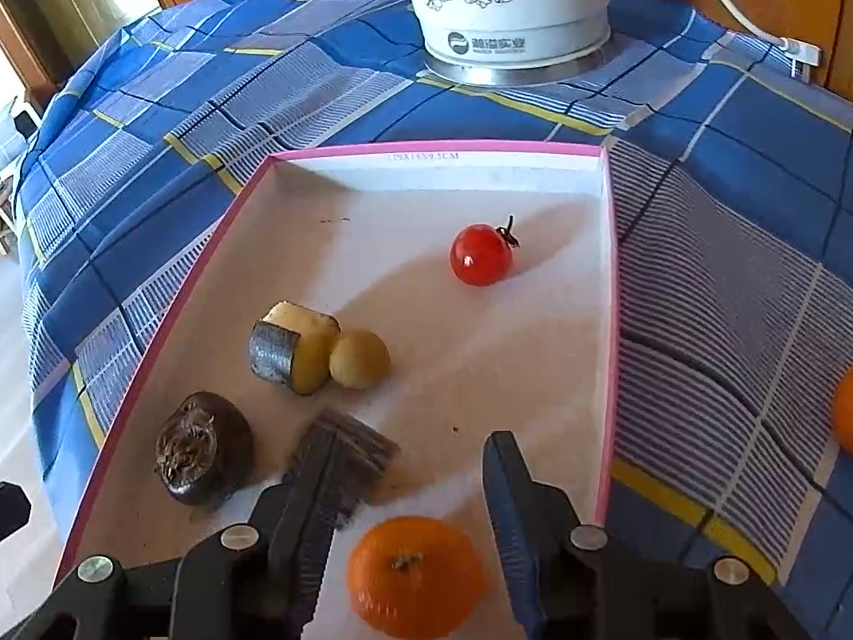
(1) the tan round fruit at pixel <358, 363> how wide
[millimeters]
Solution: 23 mm
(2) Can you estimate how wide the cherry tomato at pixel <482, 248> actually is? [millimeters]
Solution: 26 mm
